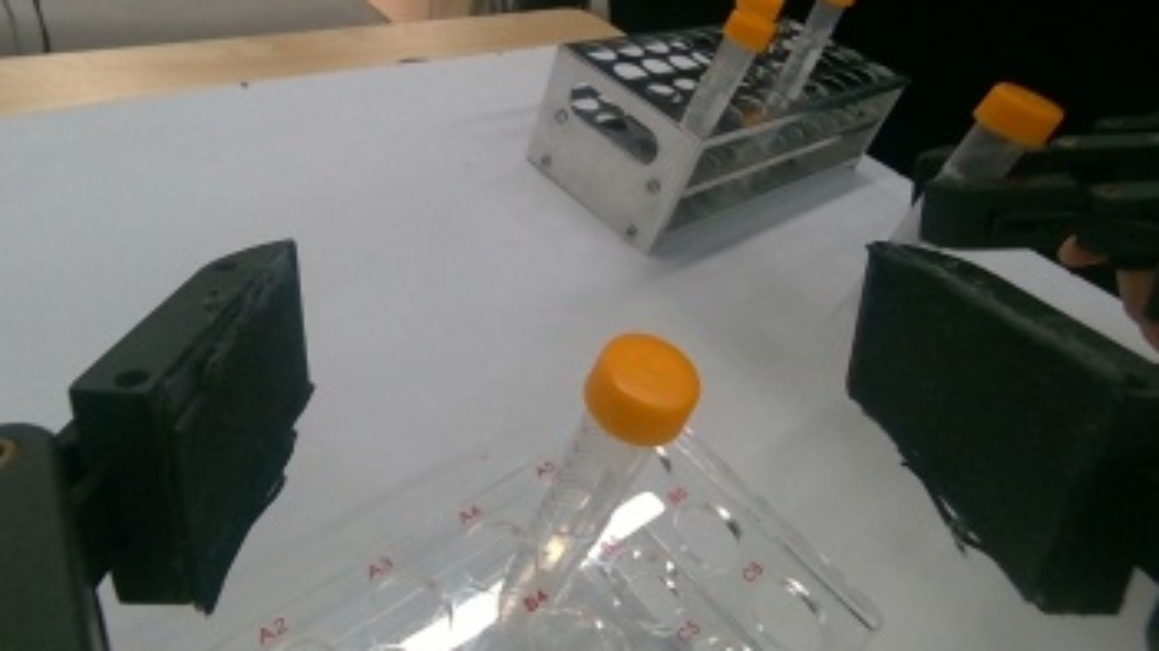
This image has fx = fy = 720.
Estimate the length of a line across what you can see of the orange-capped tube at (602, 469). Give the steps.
True size: about 6.6 cm
Endpoints: (527, 620), (666, 342)
Apparent size = sqrt((666 - 527)^2 + (620 - 342)^2) = 311 px
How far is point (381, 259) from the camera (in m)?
0.34
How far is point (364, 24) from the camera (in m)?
2.22
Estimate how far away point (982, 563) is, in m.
0.27
